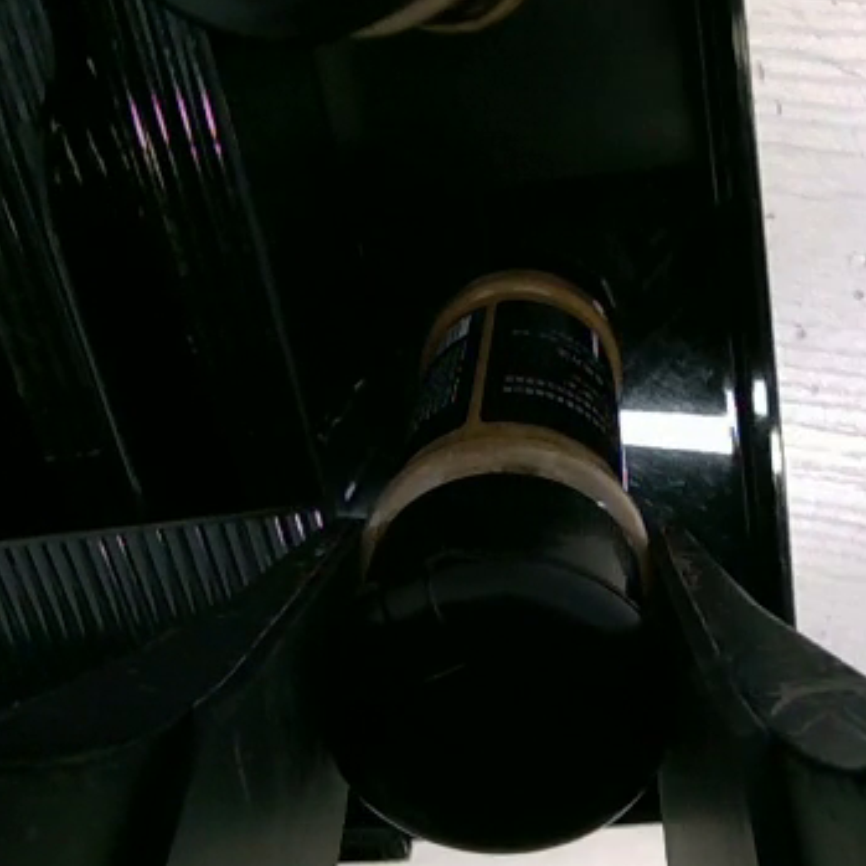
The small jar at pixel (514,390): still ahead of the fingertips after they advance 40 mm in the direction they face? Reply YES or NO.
NO

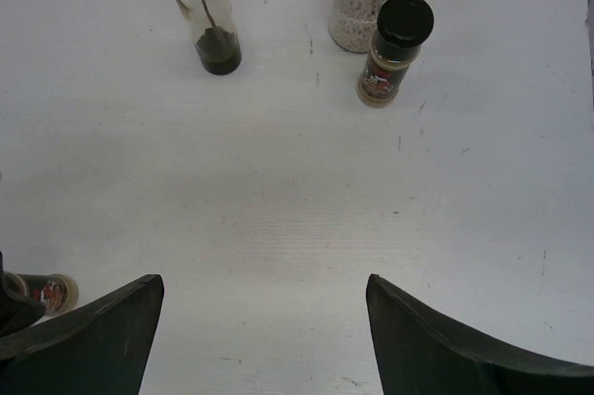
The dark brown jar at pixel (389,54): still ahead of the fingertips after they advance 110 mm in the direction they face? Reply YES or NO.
YES

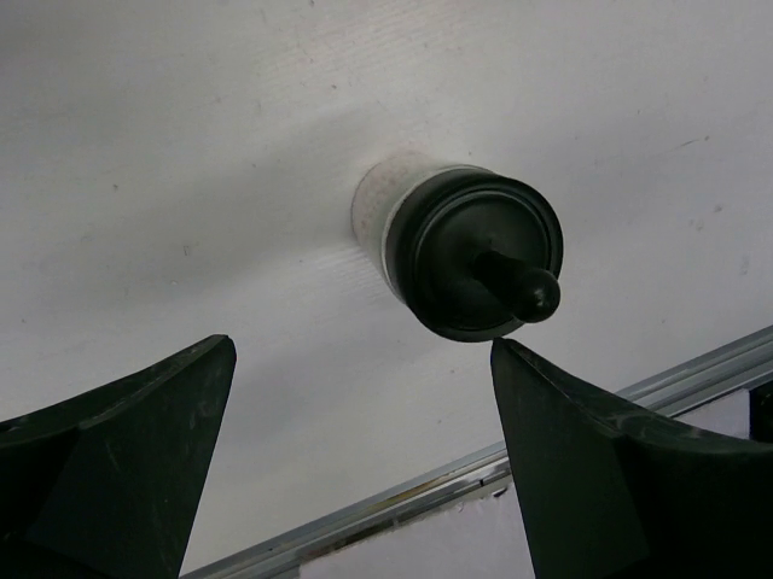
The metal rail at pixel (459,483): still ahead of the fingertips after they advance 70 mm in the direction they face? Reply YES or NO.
NO

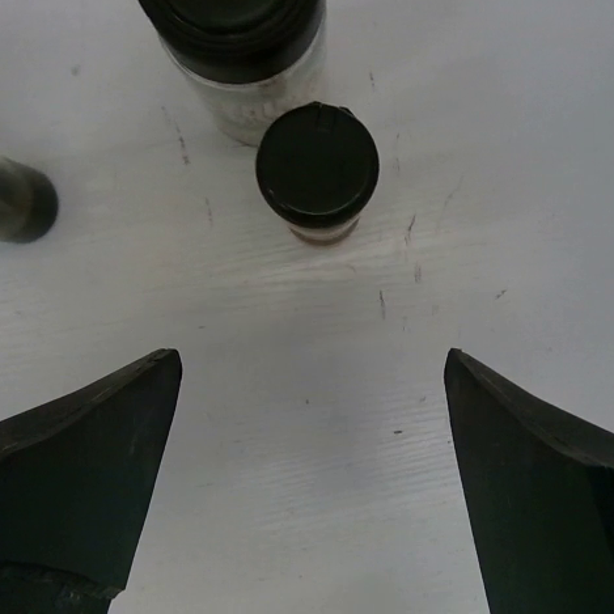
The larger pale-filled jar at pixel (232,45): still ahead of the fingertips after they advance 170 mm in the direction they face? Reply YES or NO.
NO

